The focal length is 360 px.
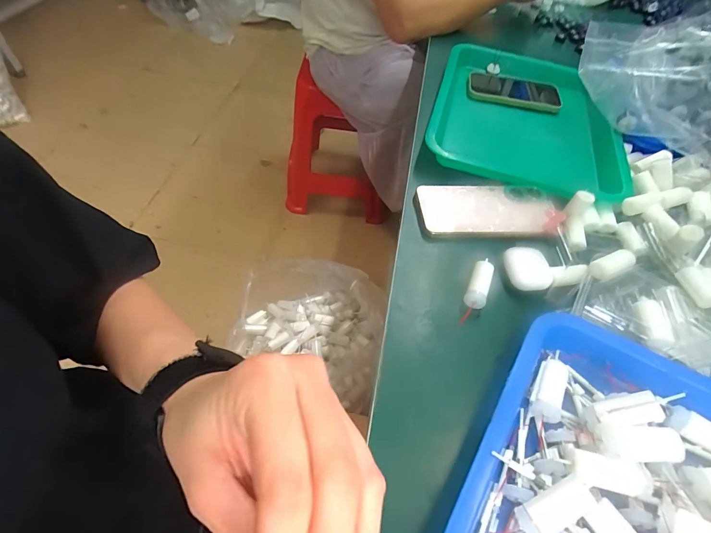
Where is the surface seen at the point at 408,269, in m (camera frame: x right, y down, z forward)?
(0.057, 0.003, 0.390)

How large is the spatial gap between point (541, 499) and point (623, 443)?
0.073m

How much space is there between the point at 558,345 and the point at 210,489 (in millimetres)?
307

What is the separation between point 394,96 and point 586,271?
0.680 m

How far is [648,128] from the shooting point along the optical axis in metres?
0.500

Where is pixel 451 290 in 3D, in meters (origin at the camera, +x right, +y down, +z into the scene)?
(0.100, 0.025, 0.375)

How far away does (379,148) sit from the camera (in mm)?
1027

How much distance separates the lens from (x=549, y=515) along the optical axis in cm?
24.0

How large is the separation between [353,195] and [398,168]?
33.3cm

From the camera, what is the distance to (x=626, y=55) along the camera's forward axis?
1.687 ft

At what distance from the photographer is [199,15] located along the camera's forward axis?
1.971 meters

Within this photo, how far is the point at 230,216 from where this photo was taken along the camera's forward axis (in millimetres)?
1318

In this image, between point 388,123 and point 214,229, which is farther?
point 214,229

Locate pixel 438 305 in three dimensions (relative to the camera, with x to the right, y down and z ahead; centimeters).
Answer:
(8.4, 3.9, 36.6)

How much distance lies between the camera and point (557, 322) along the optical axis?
0.330m

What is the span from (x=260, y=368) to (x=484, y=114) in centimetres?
58.0

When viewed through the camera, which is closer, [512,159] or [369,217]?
[512,159]

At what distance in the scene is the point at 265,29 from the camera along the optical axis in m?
2.009

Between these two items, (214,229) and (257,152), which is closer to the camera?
(214,229)

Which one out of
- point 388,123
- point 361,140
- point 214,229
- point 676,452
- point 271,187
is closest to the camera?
point 676,452

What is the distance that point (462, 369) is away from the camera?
0.332m

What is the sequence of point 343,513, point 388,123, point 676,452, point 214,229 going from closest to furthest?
point 343,513 < point 676,452 < point 388,123 < point 214,229

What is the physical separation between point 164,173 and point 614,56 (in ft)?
4.747
